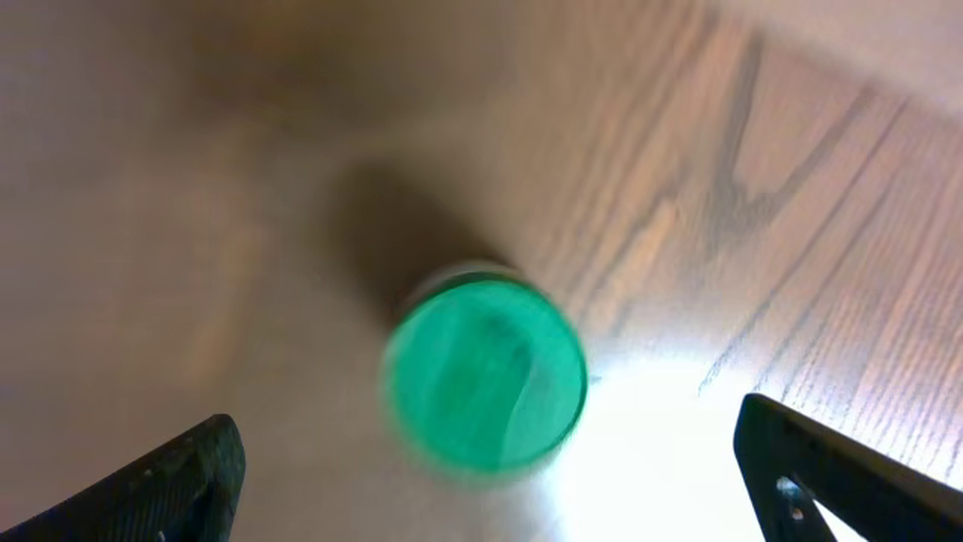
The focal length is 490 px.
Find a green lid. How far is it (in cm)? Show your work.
Location: (486, 377)
Edges: (395, 411), (578, 343)
Span in pixels = √((578 - 395)² + (411 - 343)²) = 195 px
Physical span ≈ 5.9 cm
Distance = focal length · physical span / span in pixels = 490 · 5.9 / 195 = 14.8 cm
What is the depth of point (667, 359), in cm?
24.4
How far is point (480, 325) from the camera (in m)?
0.15
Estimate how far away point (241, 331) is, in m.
0.23
